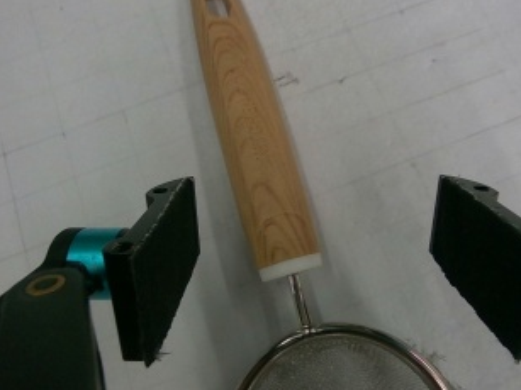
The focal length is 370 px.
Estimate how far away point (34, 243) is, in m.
0.131
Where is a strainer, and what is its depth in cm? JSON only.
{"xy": [333, 356], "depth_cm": 10.4}
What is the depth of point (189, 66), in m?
0.145
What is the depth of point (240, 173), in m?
0.117
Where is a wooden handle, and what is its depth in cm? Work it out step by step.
Pixel: (265, 178)
Edge pixels: (219, 134), (283, 117)
Apparent size = √((283 - 219)² + (134 - 117)²) = 66 px
Actual size ≈ 2.2 cm
Depth = focal length · actual size / apparent size = 370 · 2.2 / 66 = 12.3 cm
